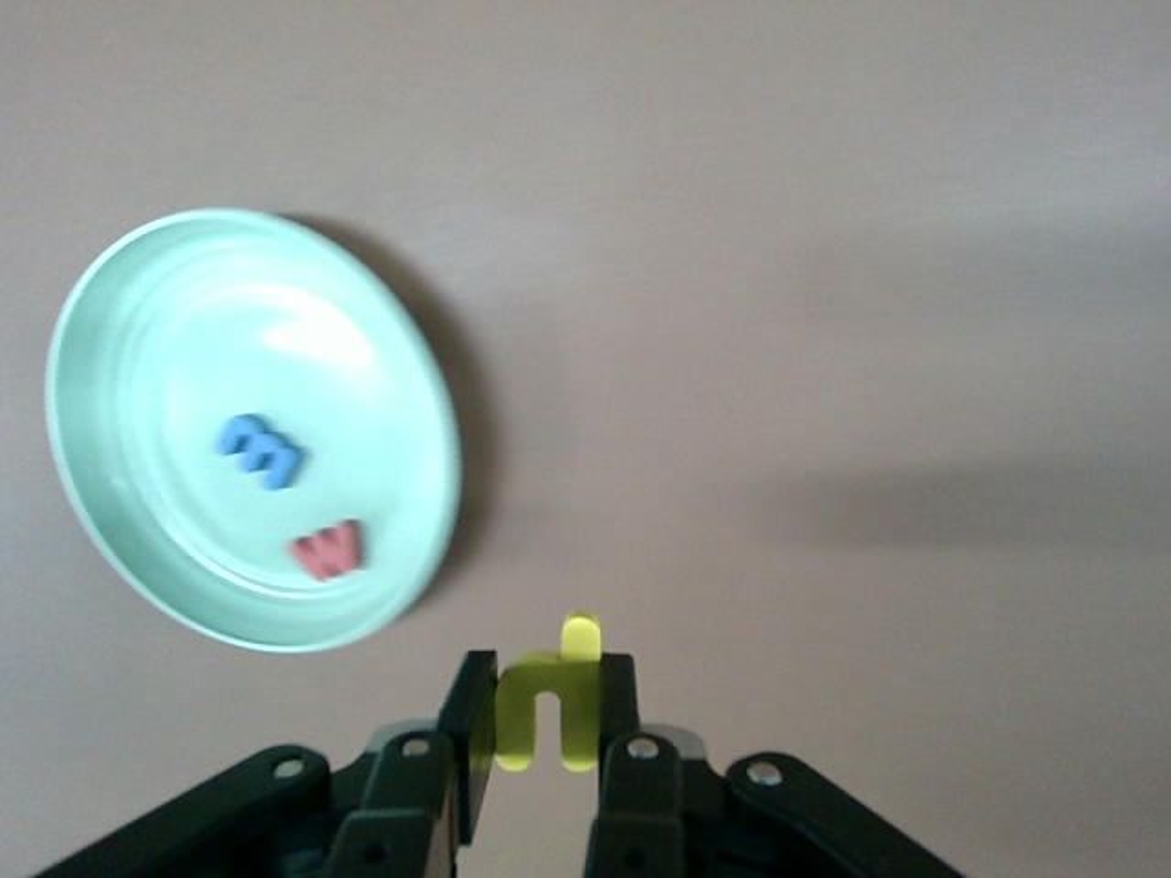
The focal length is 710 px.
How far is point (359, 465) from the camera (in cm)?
32.4
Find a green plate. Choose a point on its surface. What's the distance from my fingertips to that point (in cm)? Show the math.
Where the fingertips would meet: at (546, 714), depth ≈ 16.4 cm
Green plate: at (213, 319), depth ≈ 32.1 cm
Forward = object depth − fingertip depth = 32.1 − 16.4 = 15.7 cm
Right of the fingertips ≈ -16.2 cm
Down from the fingertips ≈ -12.0 cm
Total distance = √(forward² + right² + down²) = √(15.7² + (-16.2)² + (-12.0)²) = 25.6 cm
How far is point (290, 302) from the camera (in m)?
0.311
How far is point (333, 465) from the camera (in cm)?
32.7
